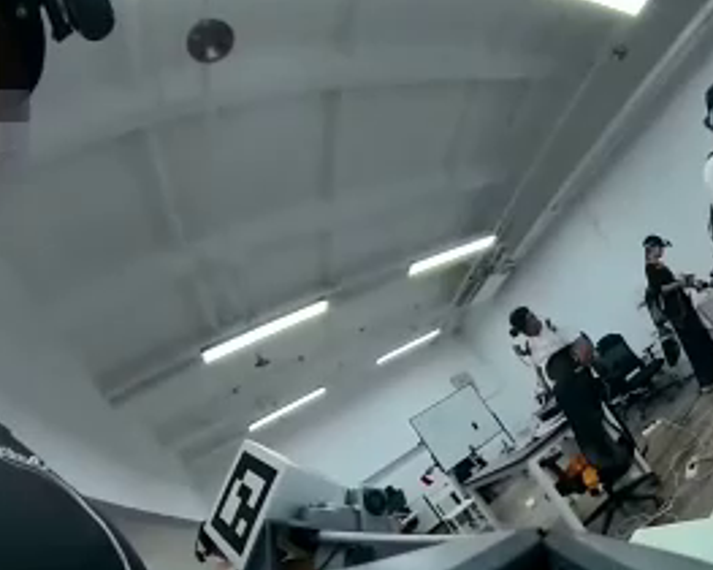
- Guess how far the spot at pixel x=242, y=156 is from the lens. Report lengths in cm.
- It's about 381.8 centimetres away.
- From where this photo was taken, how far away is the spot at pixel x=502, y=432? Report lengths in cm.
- Estimated at 610.5 centimetres.
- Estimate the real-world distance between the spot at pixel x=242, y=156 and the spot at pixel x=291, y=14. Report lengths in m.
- Around 1.270 metres, point to point.
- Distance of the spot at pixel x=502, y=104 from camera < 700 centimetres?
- yes
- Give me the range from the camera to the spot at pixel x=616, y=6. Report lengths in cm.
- Estimated at 239.1 centimetres.
